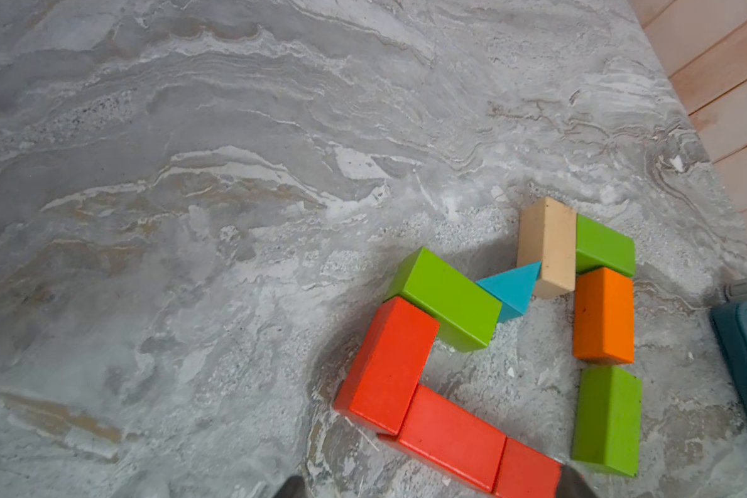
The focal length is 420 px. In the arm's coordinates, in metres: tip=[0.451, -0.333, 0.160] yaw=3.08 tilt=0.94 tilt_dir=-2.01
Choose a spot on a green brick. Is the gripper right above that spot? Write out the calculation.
Green brick: pixel (446, 296)
Spot straight below the gripper: (306, 455)
Gap right in the image ~ 0.062 m
Gap up in the image ~ 0.076 m
Image right, in the arm's axes = (cos(yaw), sin(yaw)) = (cos(3.08), sin(3.08)) = (-0.998, 0.062)
Image up, in the arm's axes = (-sin(yaw), cos(yaw)) = (-0.062, -0.998)
Move = gap right * image right + gap up * image up = 0.062 * (-0.998, 0.062) + 0.076 * (-0.062, -0.998) = (-0.067, -0.072) m
New position = tip + move = (0.451, -0.333) + (-0.067, -0.072) = (0.384, -0.405) m
Distance to move = sqrt((-0.067)**2 + (-0.072)**2) = 0.098 m
Lined up (within 0.02 m)? 0.098 >= 0.02, so no
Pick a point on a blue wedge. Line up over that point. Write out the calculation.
Blue wedge: pixel (512, 287)
Spot straight below the gripper: (306, 455)
Gap right in the image ~ 0.111 m
Gap up in the image ~ 0.088 m
Image right, in the arm's axes = (cos(yaw), sin(yaw)) = (cos(3.08), sin(3.08)) = (-0.998, 0.062)
Image up, in the arm's axes = (-sin(yaw), cos(yaw)) = (-0.062, -0.998)
Move = gap right * image right + gap up * image up = 0.111 * (-0.998, 0.062) + 0.088 * (-0.062, -0.998) = (-0.116, -0.081) m
New position = tip + move = (0.451, -0.333) + (-0.116, -0.081) = (0.335, -0.414) m
Distance to move = sqrt((-0.116)**2 + (-0.081)**2) = 0.141 m
Already lined up (within 0.02 m)? 0.141 >= 0.02, so no
